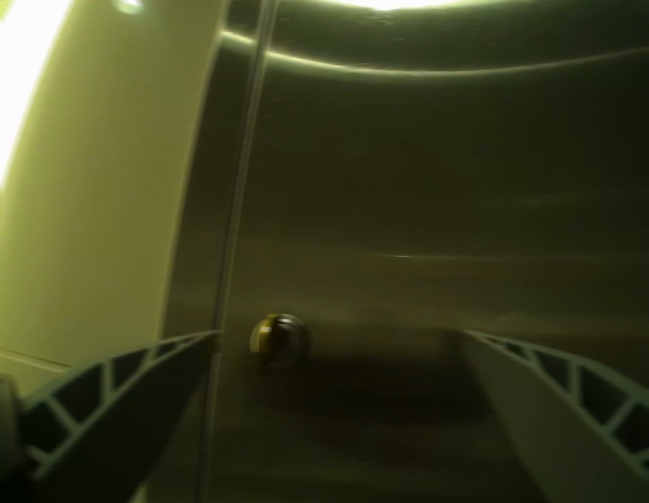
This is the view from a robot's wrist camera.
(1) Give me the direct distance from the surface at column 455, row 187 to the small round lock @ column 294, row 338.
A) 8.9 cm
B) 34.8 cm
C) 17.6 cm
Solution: A
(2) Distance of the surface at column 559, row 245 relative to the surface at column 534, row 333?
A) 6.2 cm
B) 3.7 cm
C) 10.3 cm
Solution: B
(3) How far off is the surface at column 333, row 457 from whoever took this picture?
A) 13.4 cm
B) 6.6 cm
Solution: A
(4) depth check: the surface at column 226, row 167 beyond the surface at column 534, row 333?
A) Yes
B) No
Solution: A
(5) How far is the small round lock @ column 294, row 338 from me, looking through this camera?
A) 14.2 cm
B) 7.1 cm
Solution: A
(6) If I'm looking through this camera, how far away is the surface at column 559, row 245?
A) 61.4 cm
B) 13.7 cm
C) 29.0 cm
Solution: B
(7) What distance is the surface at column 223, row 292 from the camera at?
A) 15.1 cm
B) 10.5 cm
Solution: A
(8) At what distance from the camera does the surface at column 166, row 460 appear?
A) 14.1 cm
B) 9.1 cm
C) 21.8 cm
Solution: A
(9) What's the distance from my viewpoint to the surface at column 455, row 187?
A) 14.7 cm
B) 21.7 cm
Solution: A
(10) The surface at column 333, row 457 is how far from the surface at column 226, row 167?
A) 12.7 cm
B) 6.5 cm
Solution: A
